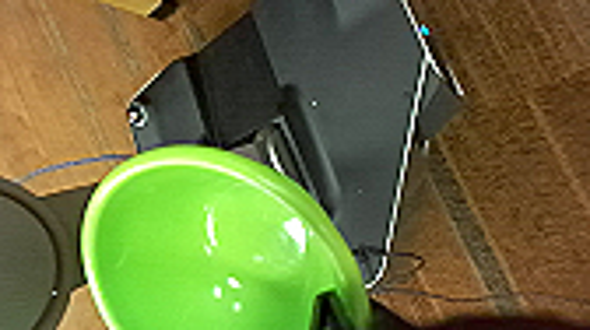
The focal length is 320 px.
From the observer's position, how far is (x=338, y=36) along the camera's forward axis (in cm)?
49.0

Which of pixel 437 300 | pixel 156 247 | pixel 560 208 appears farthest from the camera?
pixel 437 300

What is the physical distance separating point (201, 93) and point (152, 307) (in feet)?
1.86

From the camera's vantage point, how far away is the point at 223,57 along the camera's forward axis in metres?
0.65

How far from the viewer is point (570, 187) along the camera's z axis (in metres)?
0.62

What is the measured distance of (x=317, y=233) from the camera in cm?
11.8

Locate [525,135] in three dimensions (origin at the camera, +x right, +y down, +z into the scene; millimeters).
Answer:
(465, -60, 638)

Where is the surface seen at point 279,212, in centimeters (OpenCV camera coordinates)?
(-0.8, 2.4, 15.9)

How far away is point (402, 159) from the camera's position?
1.445ft

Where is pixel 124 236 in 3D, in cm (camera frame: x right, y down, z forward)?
(-8.2, 3.5, 15.3)

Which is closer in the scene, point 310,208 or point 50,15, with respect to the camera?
point 310,208

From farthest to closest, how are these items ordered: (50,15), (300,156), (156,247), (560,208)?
(50,15) > (560,208) > (300,156) > (156,247)

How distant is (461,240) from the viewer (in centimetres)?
72.3

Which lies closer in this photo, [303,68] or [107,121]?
[303,68]

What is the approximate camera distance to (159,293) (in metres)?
0.16

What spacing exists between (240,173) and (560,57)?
2.399 ft

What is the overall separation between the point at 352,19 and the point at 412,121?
0.18 m

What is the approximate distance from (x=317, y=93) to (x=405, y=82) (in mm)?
135

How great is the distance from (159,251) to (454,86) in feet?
1.50

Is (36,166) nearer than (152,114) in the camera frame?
No

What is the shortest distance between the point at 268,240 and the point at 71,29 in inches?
60.74

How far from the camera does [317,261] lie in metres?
0.14

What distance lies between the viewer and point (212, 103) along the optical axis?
0.66m
